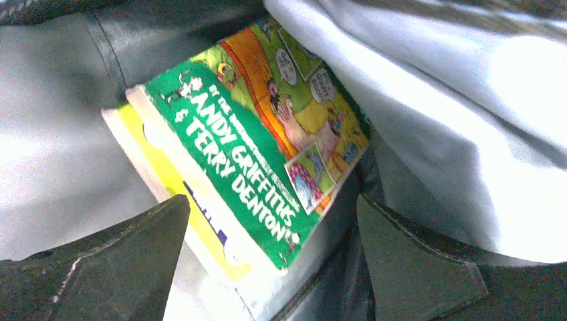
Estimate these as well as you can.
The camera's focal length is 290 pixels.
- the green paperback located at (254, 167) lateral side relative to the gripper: left
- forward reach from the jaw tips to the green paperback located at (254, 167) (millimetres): 26
